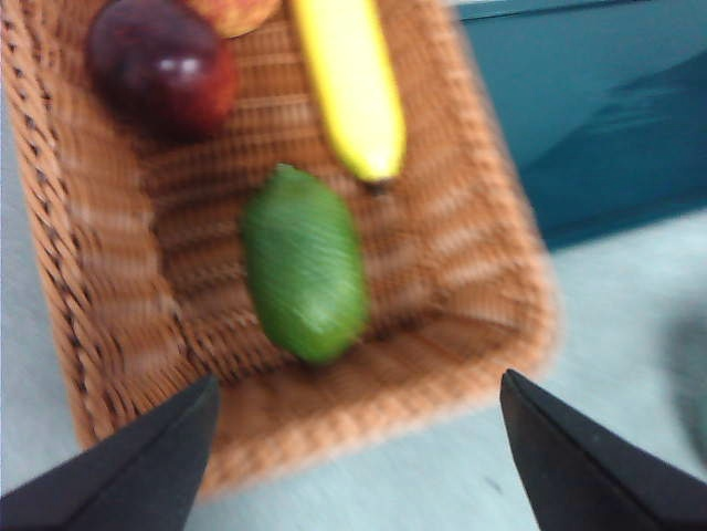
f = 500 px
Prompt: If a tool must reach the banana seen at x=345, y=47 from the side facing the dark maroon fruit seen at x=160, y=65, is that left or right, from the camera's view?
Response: left

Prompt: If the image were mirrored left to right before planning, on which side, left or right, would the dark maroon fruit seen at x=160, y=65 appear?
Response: right

